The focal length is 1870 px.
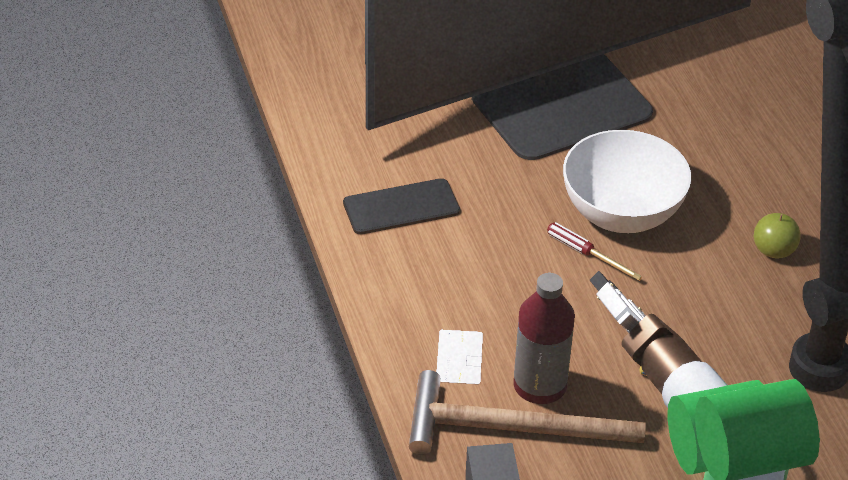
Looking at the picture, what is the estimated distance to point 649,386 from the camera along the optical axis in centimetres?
227.6

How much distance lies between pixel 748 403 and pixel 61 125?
227.2 centimetres

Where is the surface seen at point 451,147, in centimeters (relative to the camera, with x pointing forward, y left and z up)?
(257.9, -3.8, 12.8)

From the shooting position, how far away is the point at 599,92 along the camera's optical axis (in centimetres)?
265.4

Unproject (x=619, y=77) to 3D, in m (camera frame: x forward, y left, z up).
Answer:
(2.678, -0.280, 0.233)

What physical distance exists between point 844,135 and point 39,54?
6.896 feet

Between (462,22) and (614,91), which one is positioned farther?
(614,91)

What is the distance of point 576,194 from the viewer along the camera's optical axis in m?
2.414

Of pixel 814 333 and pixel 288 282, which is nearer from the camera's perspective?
pixel 814 333

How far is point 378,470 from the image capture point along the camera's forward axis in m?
3.020

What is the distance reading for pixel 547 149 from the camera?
2.565m

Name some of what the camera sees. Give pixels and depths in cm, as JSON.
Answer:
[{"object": "hammer", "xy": [506, 419], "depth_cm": 220.5}, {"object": "card", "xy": [459, 356], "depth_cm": 230.4}]

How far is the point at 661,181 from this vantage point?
8.215ft

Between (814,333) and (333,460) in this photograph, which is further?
(333,460)

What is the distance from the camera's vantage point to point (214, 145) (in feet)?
11.715

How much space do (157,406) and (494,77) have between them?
3.051ft

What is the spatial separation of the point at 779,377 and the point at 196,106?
5.501 ft

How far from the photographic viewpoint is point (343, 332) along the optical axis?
2356 mm
